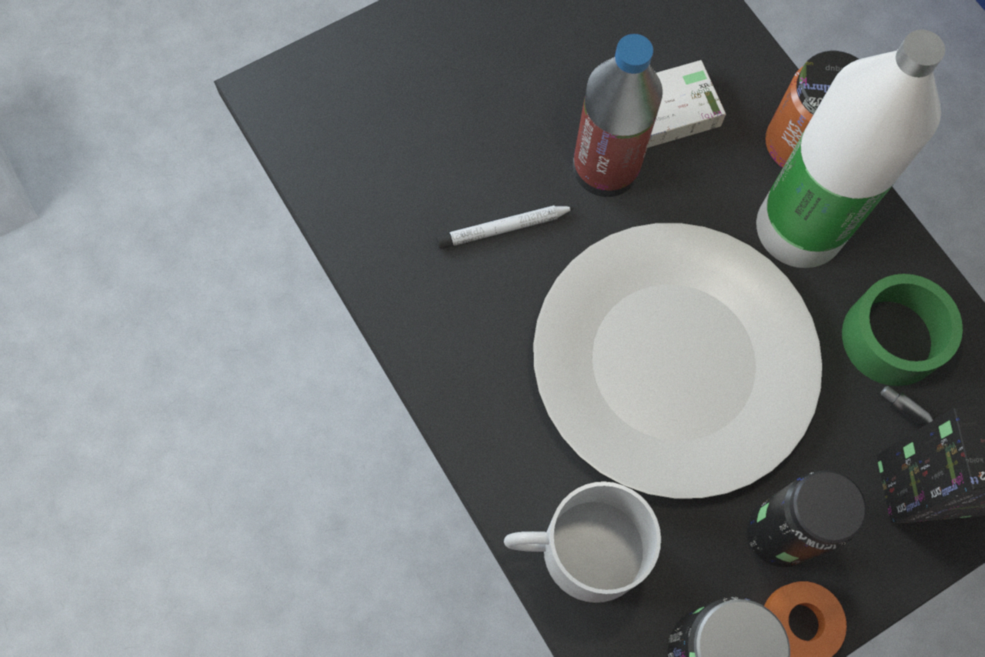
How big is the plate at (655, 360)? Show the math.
Real size ≈ 26.7 cm
Opposite edges: (534, 360), (820, 360)
Size in the image = 820 - 534 = 286 px
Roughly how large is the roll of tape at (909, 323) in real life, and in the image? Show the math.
Real size ≈ 10.6 cm
Opposite edges: (861, 372), (943, 290)
Size in the image = √((943 - 861)² + (372 - 290)²) = 116 px
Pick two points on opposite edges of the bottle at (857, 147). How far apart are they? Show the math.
Real size ≈ 8.7 cm
Opposite edges: (815, 113), (897, 179)
Size in the image = √((897 - 815)² + (179 - 113)²) = 105 px
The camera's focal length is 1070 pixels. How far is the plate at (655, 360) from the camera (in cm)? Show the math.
Depth = focal length × real size / size in the image = 1070 × 26.7 / 286 = 99.9 cm
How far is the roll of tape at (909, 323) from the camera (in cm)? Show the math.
Depth = focal length × real size / size in the image = 1070 × 10.6 / 116 = 97.8 cm
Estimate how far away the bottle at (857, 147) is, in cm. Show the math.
Depth = focal length × real size / size in the image = 1070 × 8.7 / 105 = 88.7 cm
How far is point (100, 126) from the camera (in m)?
2.059
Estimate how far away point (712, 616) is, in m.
0.826
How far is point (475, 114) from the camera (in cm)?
110.3
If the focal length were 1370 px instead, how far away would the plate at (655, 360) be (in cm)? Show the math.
Depth = focal length × real size / size in the image = 1370 × 26.7 / 286 = 127.9 cm
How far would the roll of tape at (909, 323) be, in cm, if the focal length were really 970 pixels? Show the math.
Depth = focal length × real size / size in the image = 970 × 10.6 / 116 = 88.6 cm
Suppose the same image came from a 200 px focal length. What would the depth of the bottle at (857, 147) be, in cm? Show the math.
Depth = focal length × real size / size in the image = 200 × 8.7 / 105 = 16.6 cm
